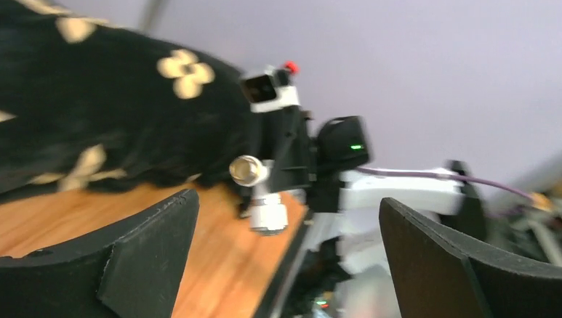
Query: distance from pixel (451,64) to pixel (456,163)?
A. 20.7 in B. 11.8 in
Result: B
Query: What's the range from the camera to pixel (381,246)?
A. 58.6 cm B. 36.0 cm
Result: A
